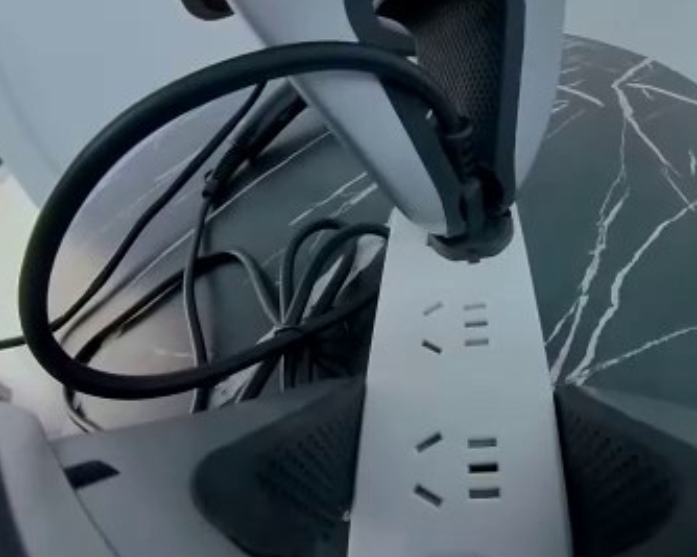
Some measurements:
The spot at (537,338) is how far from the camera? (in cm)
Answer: I'd estimate 8.5 centimeters.
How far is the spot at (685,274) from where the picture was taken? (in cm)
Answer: Somewhere near 8.7 centimeters.
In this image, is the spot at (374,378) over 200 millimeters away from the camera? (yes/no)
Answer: no
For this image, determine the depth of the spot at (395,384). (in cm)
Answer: Roughly 9.7 centimeters from the viewpoint.
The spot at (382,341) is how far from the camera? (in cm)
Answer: I'd estimate 10.5 centimeters.
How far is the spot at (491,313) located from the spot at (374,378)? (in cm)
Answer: About 4.2 centimeters, straight-line.
